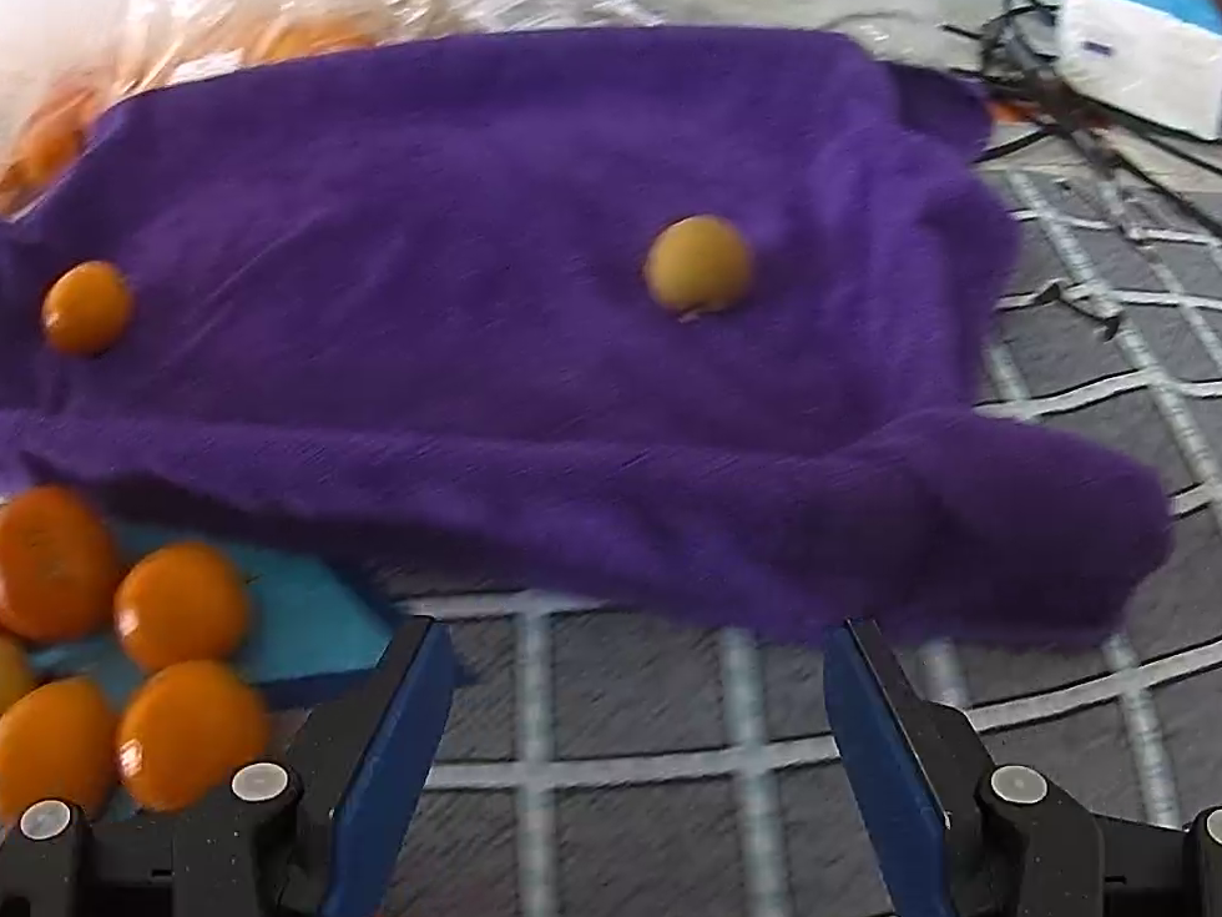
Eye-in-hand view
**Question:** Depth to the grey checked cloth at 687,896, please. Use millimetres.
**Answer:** The depth is 124 millimetres.

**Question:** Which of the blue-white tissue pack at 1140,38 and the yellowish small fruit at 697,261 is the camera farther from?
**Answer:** The blue-white tissue pack is further.

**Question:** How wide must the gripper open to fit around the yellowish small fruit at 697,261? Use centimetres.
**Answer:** Close to 3.0 centimetres.

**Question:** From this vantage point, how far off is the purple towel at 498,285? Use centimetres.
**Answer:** Roughly 22.3 centimetres from the viewpoint.

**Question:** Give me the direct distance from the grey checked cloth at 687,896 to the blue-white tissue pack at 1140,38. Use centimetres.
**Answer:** Around 37.6 centimetres, point to point.

